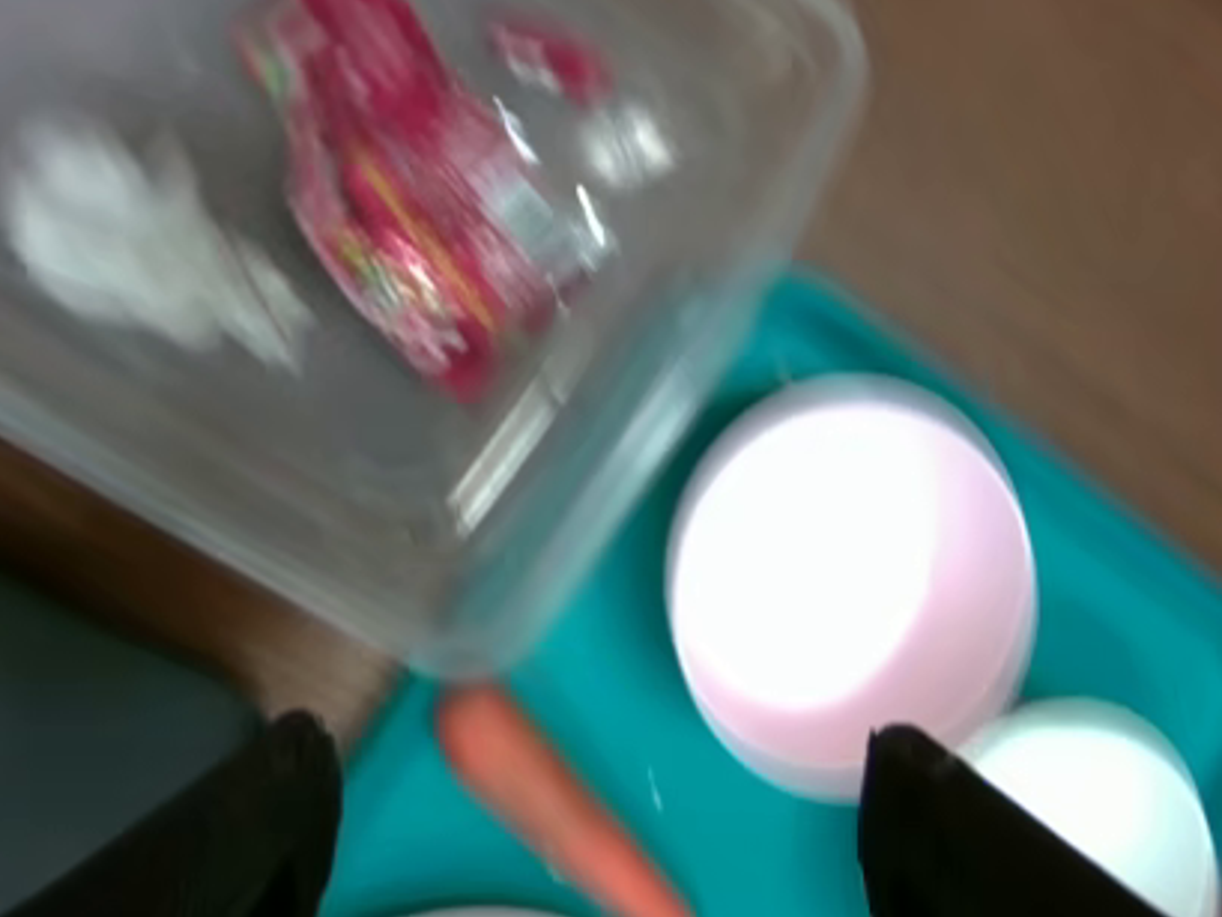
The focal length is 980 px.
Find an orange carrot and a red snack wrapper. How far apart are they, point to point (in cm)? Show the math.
Orange carrot: at (503, 760), depth ≈ 29.1 cm
Red snack wrapper: at (452, 249), depth ≈ 28.7 cm
Difference in the image plane ≈ 15.3 cm
Depth difference = 29.1 − 28.7 = 0.4 cm
Straight-line distance = √(difference in the image plane² + depth difference²) = √(15.3² + 0.4²) = 15.3 cm
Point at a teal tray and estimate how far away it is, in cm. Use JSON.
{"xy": [1154, 643], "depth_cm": 37.4}
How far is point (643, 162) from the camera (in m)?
0.322
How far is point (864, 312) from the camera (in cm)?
34.8
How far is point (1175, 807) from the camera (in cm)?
32.5
